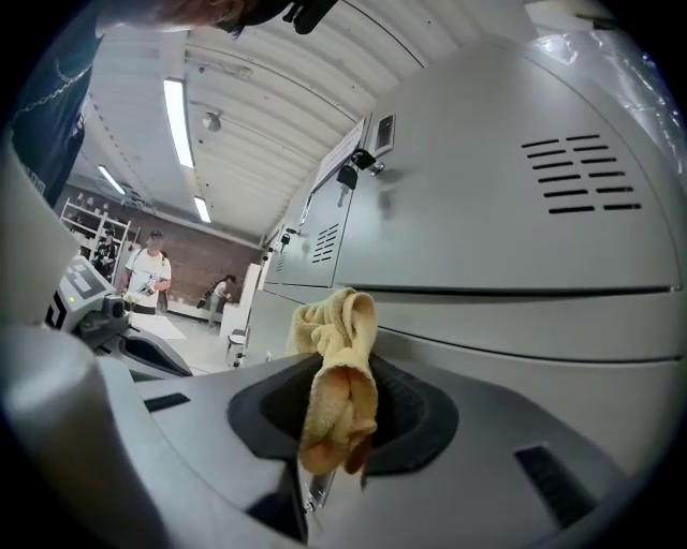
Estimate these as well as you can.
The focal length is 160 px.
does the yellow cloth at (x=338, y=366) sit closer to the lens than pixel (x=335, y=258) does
Yes

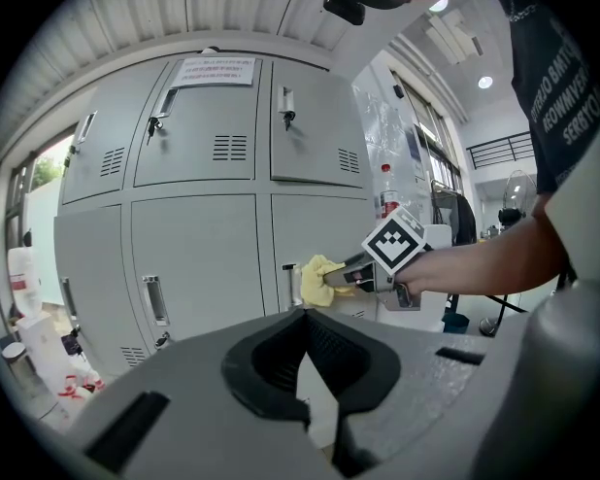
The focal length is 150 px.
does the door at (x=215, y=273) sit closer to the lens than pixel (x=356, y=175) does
Yes

